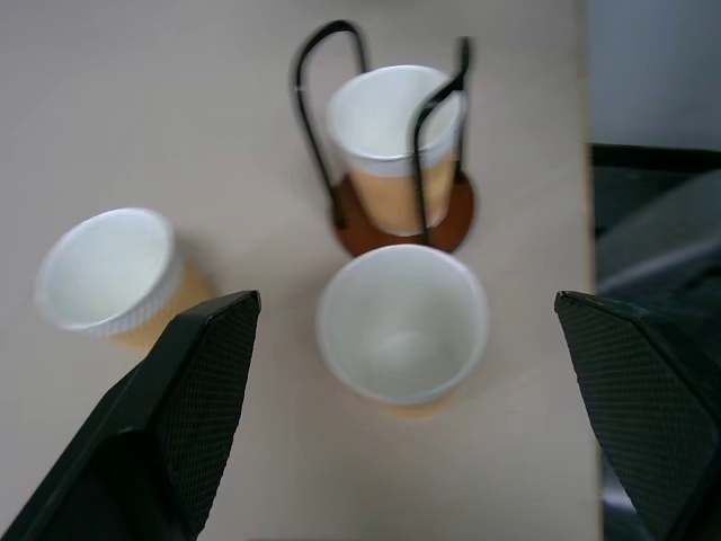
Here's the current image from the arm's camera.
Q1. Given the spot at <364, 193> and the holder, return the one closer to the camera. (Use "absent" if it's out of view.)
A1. the spot at <364, 193>

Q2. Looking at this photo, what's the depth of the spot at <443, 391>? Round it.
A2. 7 inches

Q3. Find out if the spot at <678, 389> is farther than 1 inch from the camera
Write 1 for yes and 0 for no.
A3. 1

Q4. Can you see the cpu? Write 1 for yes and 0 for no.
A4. 0

